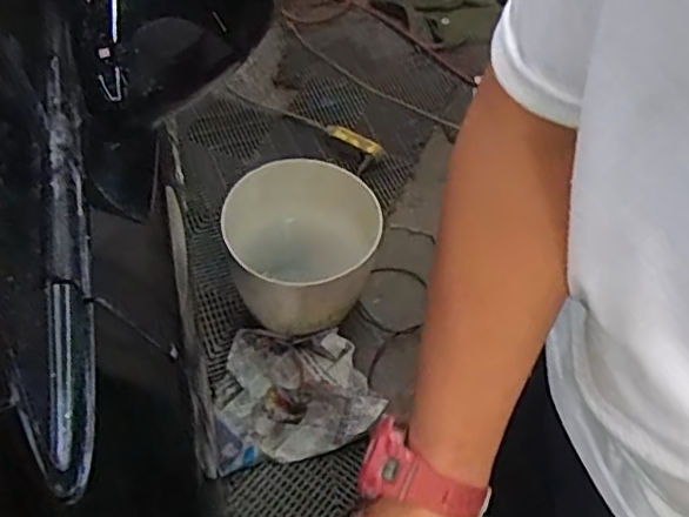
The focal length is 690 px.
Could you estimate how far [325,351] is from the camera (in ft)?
4.77

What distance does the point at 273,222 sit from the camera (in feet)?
4.89

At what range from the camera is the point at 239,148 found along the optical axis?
6.217ft

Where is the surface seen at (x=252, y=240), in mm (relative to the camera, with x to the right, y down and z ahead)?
(-198, -39, 1475)

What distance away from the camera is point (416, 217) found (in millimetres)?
1762

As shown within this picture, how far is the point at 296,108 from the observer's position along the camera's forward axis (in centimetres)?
197.5

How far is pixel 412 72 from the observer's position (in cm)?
208.1

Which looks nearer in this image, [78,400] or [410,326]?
[78,400]

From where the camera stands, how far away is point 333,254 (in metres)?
1.60

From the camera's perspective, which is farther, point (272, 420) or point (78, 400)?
point (272, 420)

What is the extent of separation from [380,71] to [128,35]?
163.9 centimetres

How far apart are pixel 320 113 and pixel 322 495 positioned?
1.09 m

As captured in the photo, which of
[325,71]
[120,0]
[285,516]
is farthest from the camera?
[325,71]

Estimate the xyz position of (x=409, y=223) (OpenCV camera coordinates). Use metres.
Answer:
(0.167, -0.089, 1.758)

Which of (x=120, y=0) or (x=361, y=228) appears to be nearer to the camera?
(x=120, y=0)

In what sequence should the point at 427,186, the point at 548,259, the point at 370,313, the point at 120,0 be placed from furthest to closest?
the point at 427,186 → the point at 370,313 → the point at 120,0 → the point at 548,259

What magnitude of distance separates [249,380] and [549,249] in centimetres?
114.4

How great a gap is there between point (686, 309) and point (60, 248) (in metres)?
0.39

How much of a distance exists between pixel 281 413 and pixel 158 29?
102.8 cm

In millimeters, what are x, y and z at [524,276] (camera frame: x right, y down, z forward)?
(101, 10, 383)

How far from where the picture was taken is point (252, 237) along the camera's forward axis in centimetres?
147.2

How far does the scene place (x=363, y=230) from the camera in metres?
1.63

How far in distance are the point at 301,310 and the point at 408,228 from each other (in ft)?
1.73
